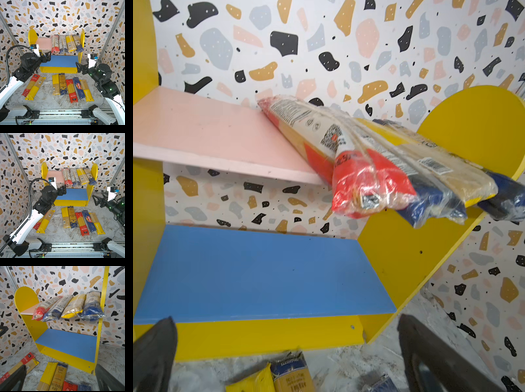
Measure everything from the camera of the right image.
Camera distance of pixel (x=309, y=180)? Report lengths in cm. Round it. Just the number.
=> 24
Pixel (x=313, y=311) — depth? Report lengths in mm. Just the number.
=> 407
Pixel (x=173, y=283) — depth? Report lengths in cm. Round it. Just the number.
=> 33
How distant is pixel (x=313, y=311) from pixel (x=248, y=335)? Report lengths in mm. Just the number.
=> 169
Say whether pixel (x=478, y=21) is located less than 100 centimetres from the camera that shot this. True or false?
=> true
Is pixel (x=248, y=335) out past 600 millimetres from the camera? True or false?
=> false
